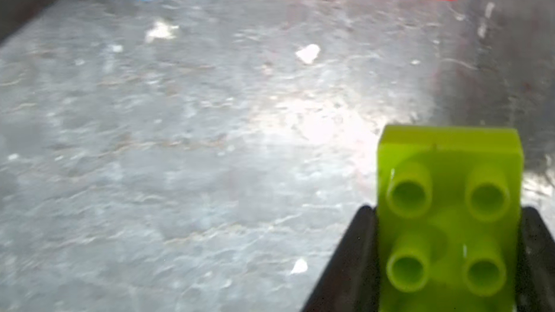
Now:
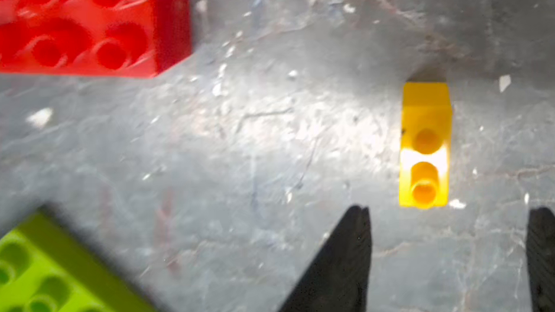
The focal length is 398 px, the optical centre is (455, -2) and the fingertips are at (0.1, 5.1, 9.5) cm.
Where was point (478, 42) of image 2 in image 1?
out of view
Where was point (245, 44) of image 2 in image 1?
out of view
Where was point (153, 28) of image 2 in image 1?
out of view
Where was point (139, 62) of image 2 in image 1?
out of view
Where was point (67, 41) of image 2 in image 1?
out of view
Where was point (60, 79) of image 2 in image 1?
[341, 9]
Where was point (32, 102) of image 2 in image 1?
[302, 37]
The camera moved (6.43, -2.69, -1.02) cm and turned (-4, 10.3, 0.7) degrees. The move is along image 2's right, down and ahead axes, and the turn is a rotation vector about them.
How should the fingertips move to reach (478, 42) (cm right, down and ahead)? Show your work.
In image 1: out of view, so can't triangulate
Depth ≈ 13.4 cm
Right of the camera = (x - centre x) × depth / focal length = (478 - 455) × 13.4 / 398 = 0.8 cm
Down from the camera = (y - centre y) × depth / focal length = (42 - (-2)) × 13.4 / 398 = 1.5 cm
From the fingertips = (right, down, depth) - fingertips = (0.8, 1.5, 13.4) - (0.1, 5.1, 9.5) = (0.7, -3.6, 3.9) cm
Would the fingertips close on that exact spot? no
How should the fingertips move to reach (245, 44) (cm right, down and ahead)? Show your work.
In image 1: out of view, so can't triangulate
Depth ≈ 12.8 cm
Right of the camera = (x - centre x) × depth / focal length = (245 - 455) × 12.8 / 398 = -6.8 cm
Down from the camera = (y - centre y) × depth / focal length = (44 - (-2)) × 12.8 / 398 = 1.5 cm
From the fingertips = (right, down, depth) - fingertips = (-6.8, 1.5, 12.8) - (0.1, 5.1, 9.5) = (-6.9, -3.6, 3.3) cm
Would the fingertips close on that exact spot? no
